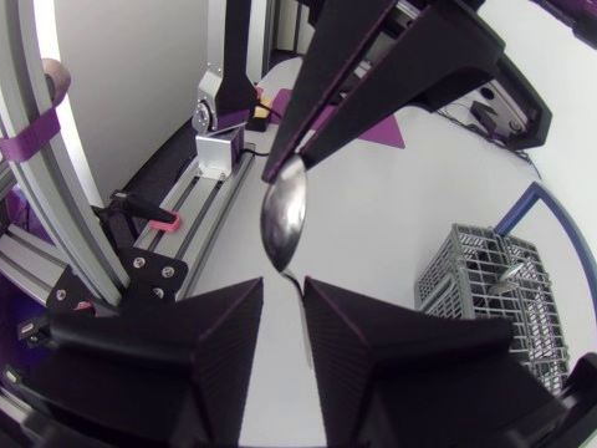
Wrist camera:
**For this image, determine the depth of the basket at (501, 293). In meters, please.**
Approximately 0.216 m.

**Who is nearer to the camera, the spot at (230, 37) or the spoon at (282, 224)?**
The spoon at (282, 224) is closest.

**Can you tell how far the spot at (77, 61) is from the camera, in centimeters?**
Close to 81.9 cm.

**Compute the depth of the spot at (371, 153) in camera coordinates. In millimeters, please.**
Estimated at 594 mm.

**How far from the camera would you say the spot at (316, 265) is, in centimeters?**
The depth is 37.6 cm.

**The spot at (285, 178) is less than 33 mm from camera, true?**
No.

